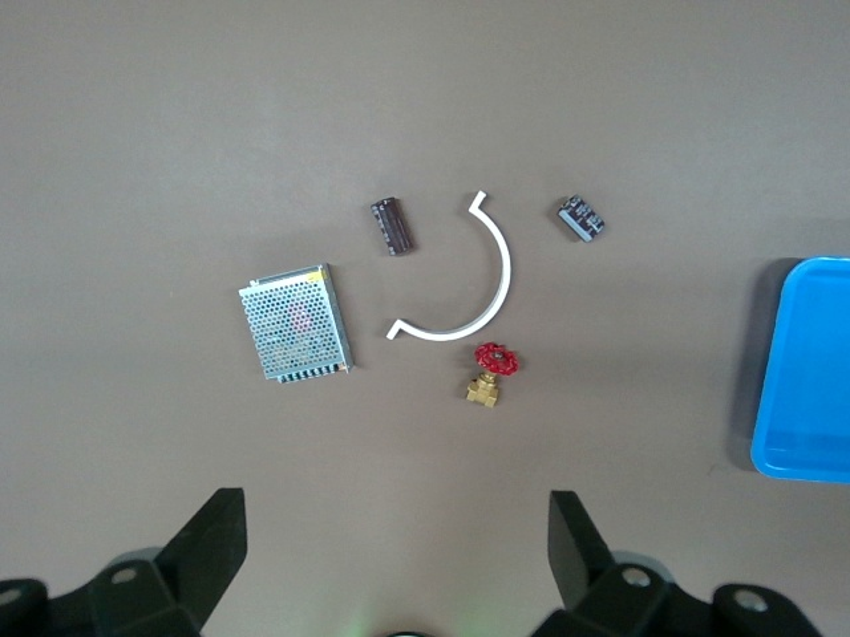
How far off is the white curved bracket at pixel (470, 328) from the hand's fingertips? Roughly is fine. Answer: Approx. 45 centimeters.
